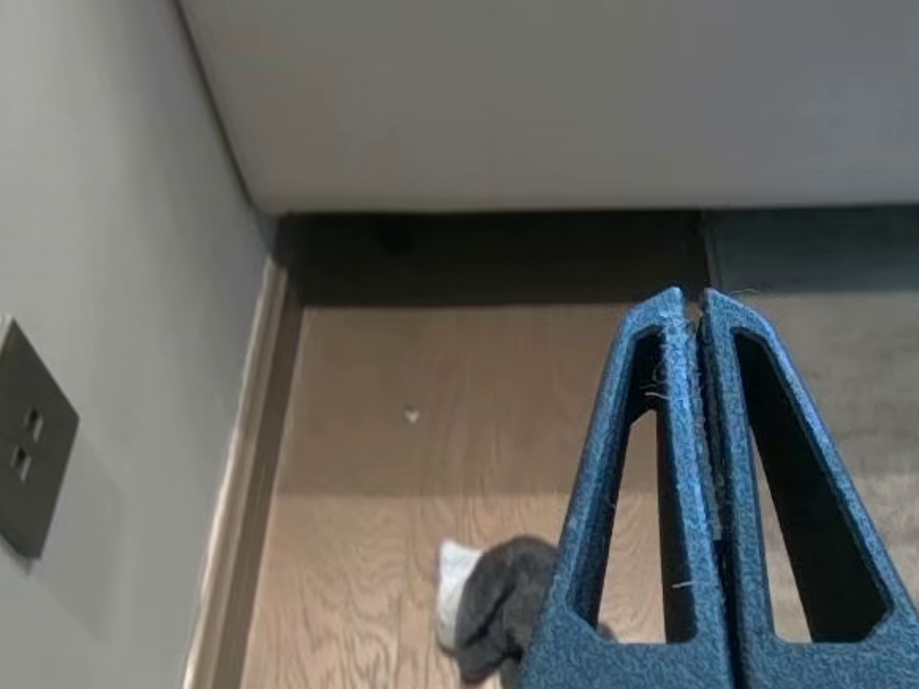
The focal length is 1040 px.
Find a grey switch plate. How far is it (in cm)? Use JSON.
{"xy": [8, 435], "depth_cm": 47.0}
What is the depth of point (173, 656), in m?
0.69
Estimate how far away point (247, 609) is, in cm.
80.0
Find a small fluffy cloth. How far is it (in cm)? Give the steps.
Location: (494, 582)
Edge pixels: (483, 680), (500, 544)
Size in the image = √((500 - 483)² + (680 - 544)²) = 137 px
Real size ≈ 10.4 cm
Distance = focal length × real size / size in the image = 1040 × 10.4 / 137 = 78.9 cm
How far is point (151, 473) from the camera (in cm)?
65.6
